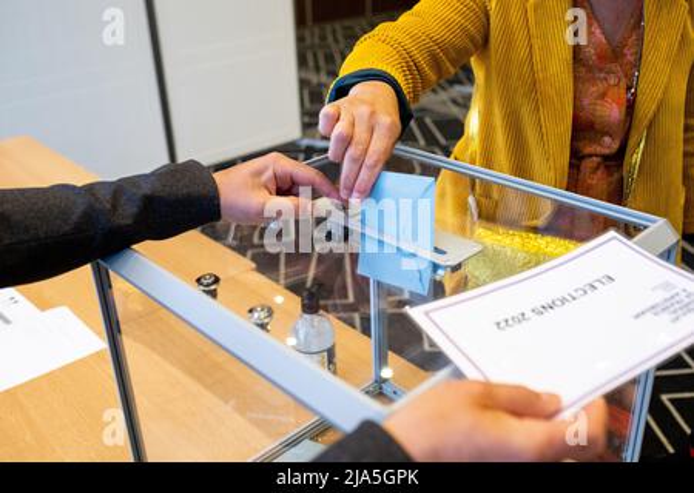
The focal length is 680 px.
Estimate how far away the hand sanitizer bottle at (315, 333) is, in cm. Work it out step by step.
Endpoints: (317, 285), (317, 363)
Real size ≈ 10.6 cm
Size in pixels = 363 − 285 = 78 px
Depth = focal length × real size ÷ size in pixels = 680 × 10.6 ÷ 78 = 92.4 cm
